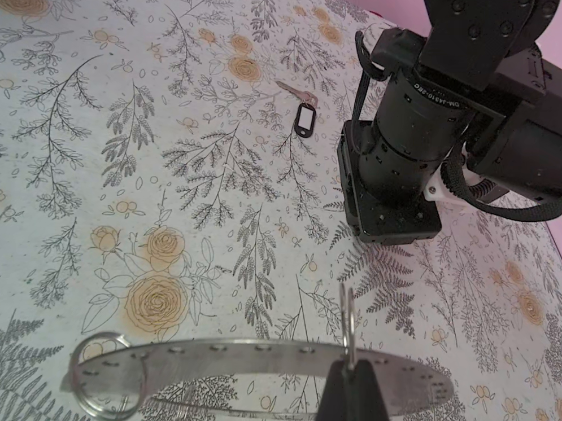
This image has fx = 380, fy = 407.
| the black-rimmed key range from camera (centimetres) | 44 |
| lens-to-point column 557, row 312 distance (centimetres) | 44 |
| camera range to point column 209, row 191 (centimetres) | 35 |
